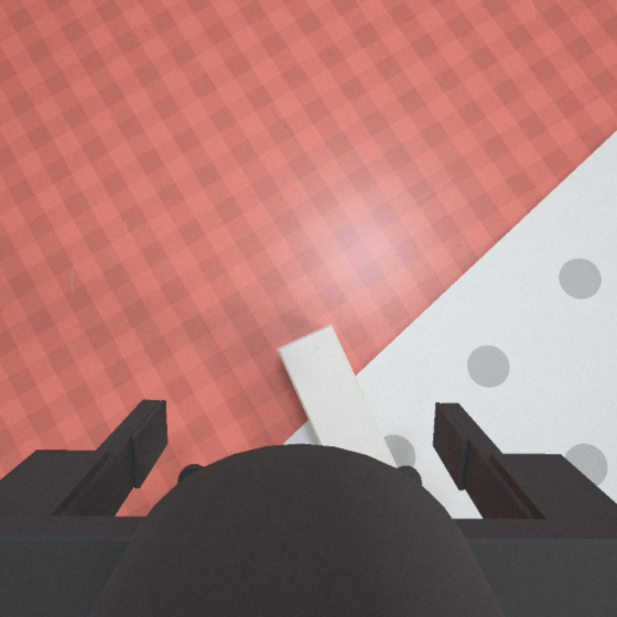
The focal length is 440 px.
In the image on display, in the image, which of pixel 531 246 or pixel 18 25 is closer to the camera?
pixel 531 246

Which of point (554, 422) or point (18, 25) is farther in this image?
point (18, 25)

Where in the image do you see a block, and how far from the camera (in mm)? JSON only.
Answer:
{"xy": [333, 394], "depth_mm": 178}

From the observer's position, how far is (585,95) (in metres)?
0.214

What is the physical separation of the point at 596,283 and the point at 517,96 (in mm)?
99

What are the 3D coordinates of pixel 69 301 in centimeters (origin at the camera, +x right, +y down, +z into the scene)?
(-11.6, -0.3, 21.3)

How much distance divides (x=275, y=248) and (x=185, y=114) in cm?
8.4

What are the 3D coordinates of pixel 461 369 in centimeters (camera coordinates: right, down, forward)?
(7.0, 2.8, 20.1)

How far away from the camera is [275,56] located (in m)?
0.223

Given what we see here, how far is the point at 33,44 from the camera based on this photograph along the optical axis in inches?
9.02

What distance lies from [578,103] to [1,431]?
32.0 cm

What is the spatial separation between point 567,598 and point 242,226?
0.598 ft

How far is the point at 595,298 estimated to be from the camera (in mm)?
202

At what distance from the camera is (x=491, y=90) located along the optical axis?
0.217m

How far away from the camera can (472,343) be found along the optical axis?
202 mm

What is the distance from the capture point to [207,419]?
204 millimetres

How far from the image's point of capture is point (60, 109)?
225mm
